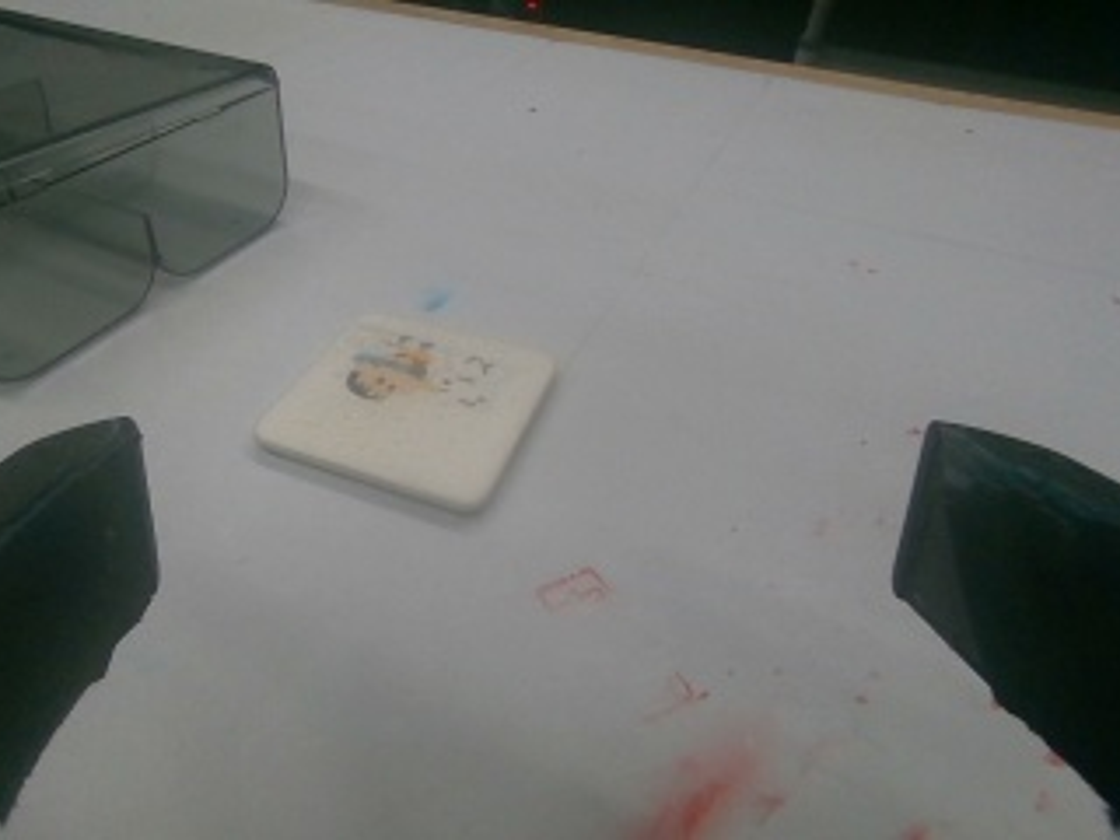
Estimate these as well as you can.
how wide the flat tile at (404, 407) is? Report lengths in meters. 0.056 meters.
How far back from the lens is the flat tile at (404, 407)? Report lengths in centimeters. 18.5 centimeters.
